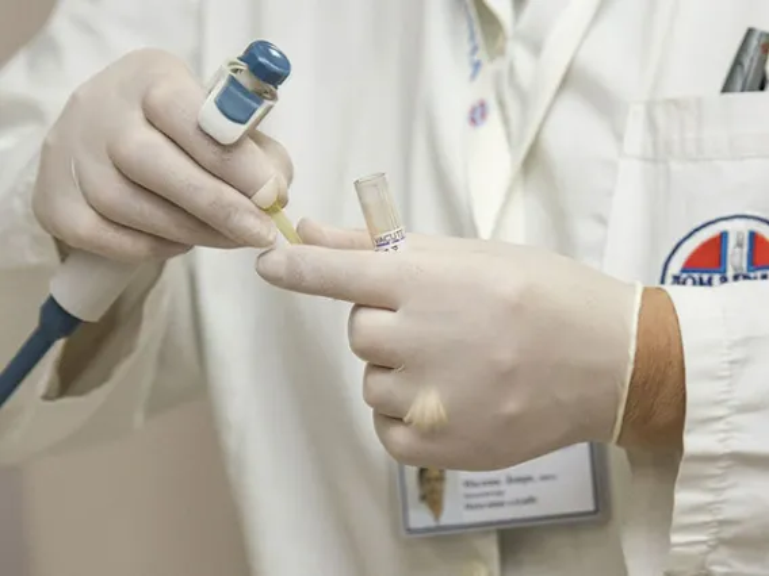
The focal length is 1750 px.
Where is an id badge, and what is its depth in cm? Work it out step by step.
Position in the image: (504, 495)
Edge pixels: (401, 506), (604, 482)
Apparent span = √((604 − 401)² + (506 − 482)²) = 204 px
True span ≈ 9.8 cm
Distance = focal length × true span / apparent span = 1750 × 9.8 / 204 = 84.1 cm
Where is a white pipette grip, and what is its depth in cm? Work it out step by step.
Position in the image: (218, 122)
Edge pixels: (69, 311), (278, 49)
Apparent span = √((278 − 69)² + (311 − 49)²) = 335 px
True span ≈ 14.3 cm
Distance = focal length × true span / apparent span = 1750 × 14.3 / 335 = 74.7 cm
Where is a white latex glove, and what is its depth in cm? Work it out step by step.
Position in the image: (474, 342)
Edge pixels: (257, 264), (626, 391)
Apparent span = √((626 − 257)² + (391 − 264)²) = 390 px
True span ≈ 17.0 cm
Distance = focal length × true span / apparent span = 1750 × 17.0 / 390 = 76.3 cm
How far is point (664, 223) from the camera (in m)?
0.82
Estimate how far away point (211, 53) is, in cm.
93.3
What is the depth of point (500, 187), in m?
0.86
